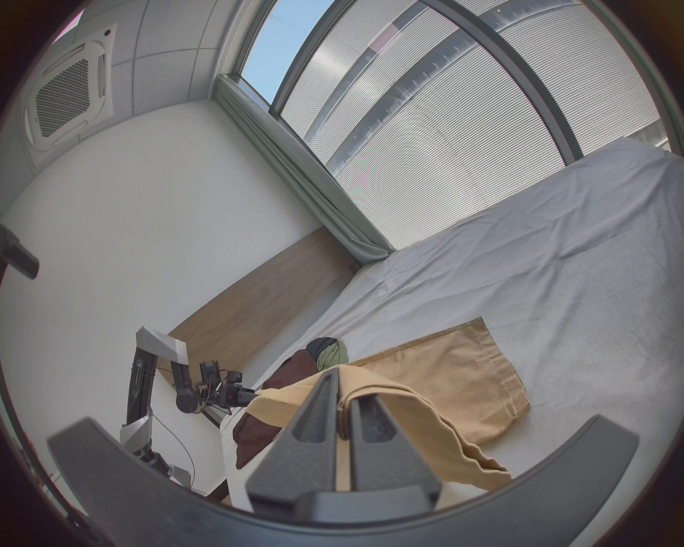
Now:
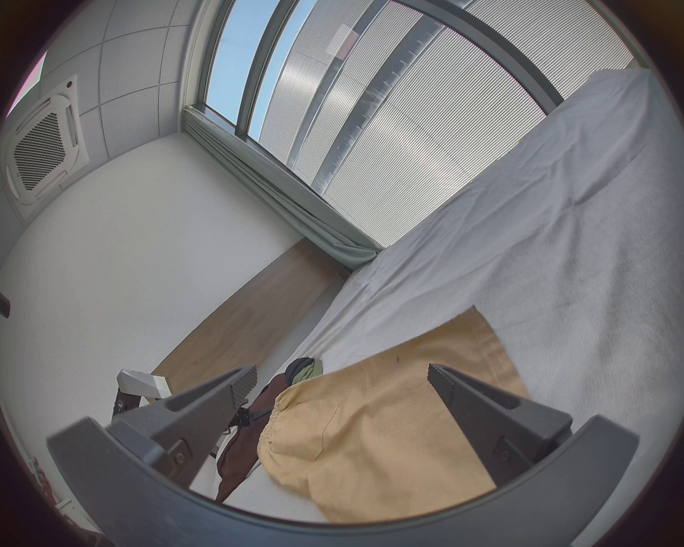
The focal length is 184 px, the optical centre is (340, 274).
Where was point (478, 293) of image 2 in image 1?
[483, 304]
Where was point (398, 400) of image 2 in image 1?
[429, 365]
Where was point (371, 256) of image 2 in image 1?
[383, 255]
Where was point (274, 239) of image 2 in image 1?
[294, 224]
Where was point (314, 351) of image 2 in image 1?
[333, 333]
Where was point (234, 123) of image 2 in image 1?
[268, 101]
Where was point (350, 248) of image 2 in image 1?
[364, 244]
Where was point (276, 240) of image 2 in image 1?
[295, 224]
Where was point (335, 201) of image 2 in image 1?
[358, 198]
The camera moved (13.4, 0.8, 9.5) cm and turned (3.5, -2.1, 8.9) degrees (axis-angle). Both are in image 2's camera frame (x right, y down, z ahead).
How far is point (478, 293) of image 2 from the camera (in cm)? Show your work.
Match in image 1: (483, 304)
Lens distortion: too large to triangulate
Depth ≈ 23.4 cm
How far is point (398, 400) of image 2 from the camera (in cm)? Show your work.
Match in image 1: (429, 365)
Lens distortion: too large to triangulate
Depth ≈ 19.0 cm
